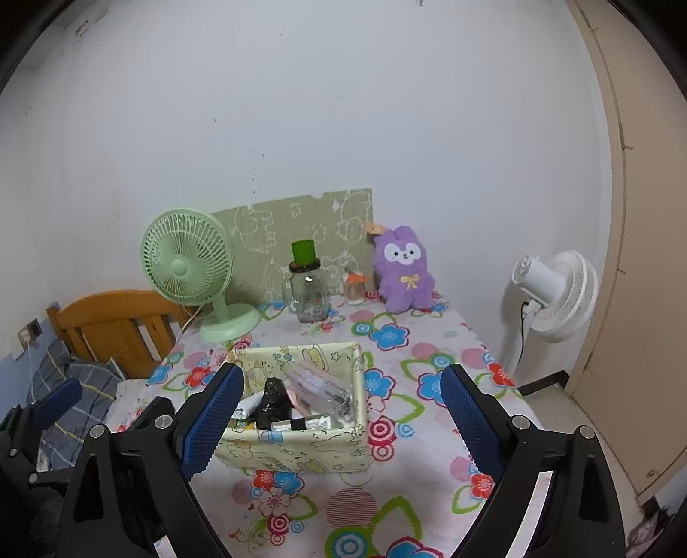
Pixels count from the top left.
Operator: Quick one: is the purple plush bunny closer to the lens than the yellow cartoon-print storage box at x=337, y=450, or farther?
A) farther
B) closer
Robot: A
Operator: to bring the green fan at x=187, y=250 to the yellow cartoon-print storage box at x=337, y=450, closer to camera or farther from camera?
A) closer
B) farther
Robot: A
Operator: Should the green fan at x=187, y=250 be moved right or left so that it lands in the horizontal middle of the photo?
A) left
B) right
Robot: B
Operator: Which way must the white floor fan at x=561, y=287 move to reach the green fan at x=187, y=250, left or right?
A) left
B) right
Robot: A
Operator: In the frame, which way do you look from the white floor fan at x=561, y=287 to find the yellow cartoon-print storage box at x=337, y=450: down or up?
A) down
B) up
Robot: A
